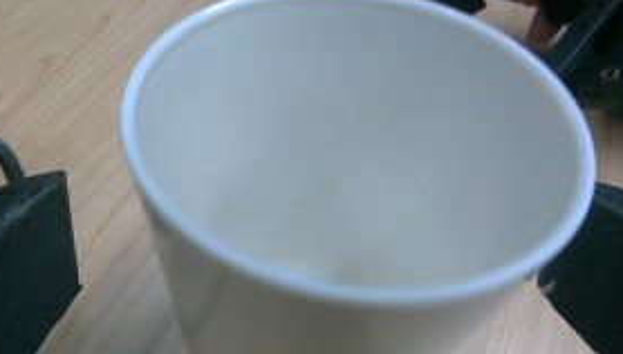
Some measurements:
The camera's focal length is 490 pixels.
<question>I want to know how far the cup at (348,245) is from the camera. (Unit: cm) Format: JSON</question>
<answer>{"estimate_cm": 14.5}</answer>
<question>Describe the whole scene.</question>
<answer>A white cup with a round rim fills most of the view, and its inside looks empty. It is over a light wood-grain surface, with dark gripper jaws on the left and right. At the top right there are more dark parts and what looks like a bit of a person's finger.</answer>
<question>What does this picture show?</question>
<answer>A close view down into a white cup on a light wood-grain surface, with dark gripper parts at the edges.</answer>
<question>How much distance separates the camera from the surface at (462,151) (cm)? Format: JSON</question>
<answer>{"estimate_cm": 10.8}</answer>
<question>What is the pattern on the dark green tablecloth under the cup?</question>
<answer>There's no green tablecloth; the surface is light wood grain.</answer>
